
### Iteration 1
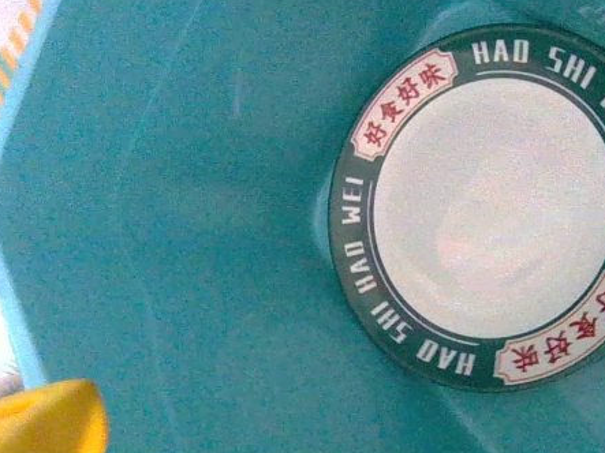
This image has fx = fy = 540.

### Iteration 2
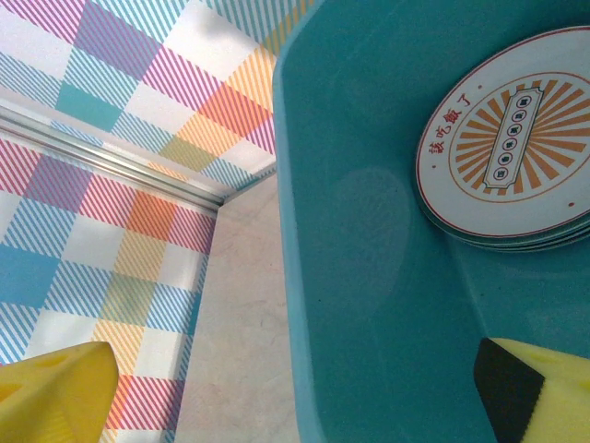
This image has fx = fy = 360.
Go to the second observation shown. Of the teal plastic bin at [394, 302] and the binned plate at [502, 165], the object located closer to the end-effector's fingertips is the teal plastic bin.
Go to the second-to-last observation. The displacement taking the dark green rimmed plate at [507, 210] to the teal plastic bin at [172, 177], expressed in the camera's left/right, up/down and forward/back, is 16.4 centimeters left, 1.7 centimeters up and 1.0 centimeters forward.
